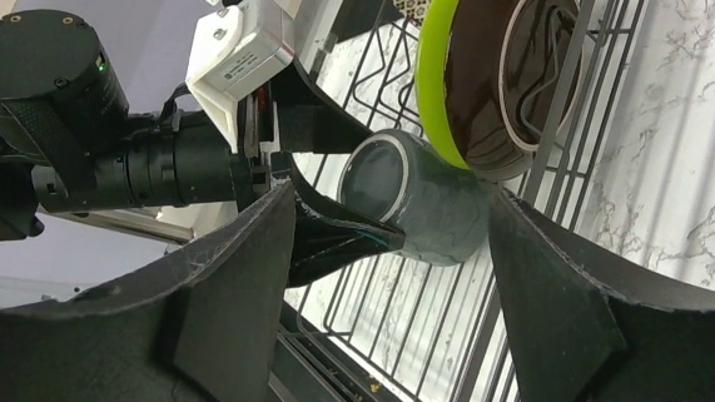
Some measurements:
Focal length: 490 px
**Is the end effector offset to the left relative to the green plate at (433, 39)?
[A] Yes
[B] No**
A

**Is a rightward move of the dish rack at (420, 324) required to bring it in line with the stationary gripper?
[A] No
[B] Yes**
A

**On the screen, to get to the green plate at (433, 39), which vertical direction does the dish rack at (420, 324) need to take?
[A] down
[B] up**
B

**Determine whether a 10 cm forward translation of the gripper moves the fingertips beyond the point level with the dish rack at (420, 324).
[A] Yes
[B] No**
A

